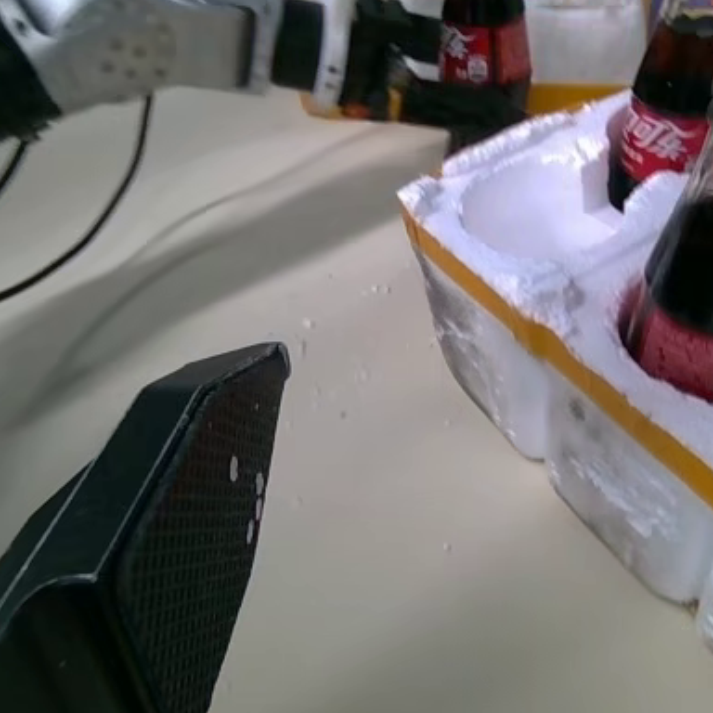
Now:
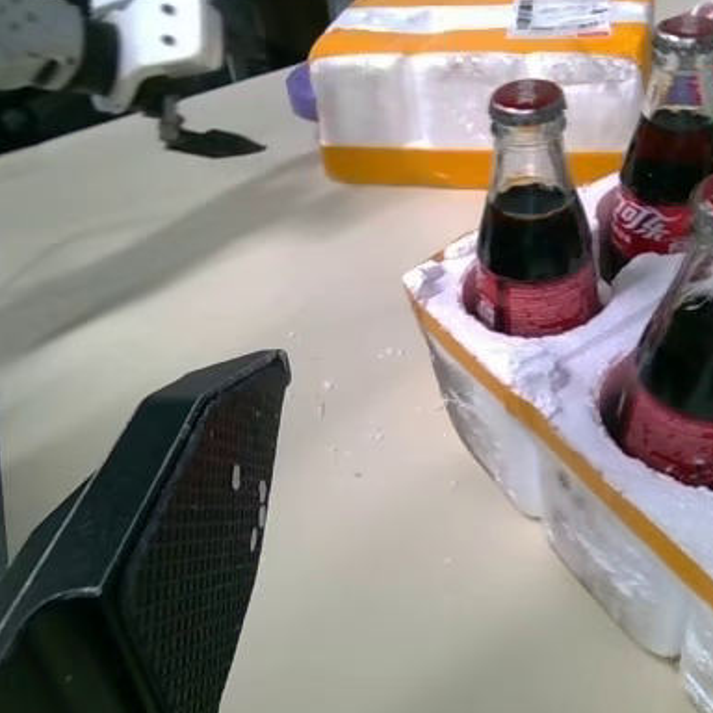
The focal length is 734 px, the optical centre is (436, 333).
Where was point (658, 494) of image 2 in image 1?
[689, 418]
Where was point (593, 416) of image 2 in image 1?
[611, 337]
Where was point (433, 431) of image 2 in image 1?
[424, 370]
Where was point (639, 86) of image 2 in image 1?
[641, 11]
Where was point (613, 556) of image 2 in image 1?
[631, 491]
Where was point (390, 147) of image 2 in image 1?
hidden
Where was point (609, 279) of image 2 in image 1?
[619, 203]
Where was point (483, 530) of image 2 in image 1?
[481, 471]
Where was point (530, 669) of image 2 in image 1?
[535, 616]
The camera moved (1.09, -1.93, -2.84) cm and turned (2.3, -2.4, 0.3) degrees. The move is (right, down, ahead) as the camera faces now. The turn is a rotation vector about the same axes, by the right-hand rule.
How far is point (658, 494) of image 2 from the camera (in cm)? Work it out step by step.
Match in image 1: (689, 418)
Lens distortion: small
Without the rotation = (689, 418) rotated by (-2.3, 2.4, -0.3) degrees = (726, 448)
Shift in x = 726 − 658 = 68 px
Pixels from centre = 726 − 436 = 290 px
Depth = (focal length × move right − pixels from centre × move ahead) / shift = (734 × 1.09 − 290 × (-2.84)) / 68 = (800.06 − (-823.6)) / 68 = 1623.66 / 68 = 23.9 cm
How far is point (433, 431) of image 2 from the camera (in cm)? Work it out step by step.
Match in image 1: (424, 370)
Lens distortion: small
Without the rotation = (424, 370) rotated by (-2.3, 2.4, -0.3) degrees = (455, 400)
Shift in y = 400 − 431 = -31 px
Pixels from centre = 400 − 333 = 67 px
Depth = (focal length × move down − pixels from centre × move ahead) / shift = (734 × (-1.93) − 67 × (-2.84)) / (-31) = (-1416.62 − (-190.28)) / (-31) = -1226.34 / (-31) = 39.6 cm
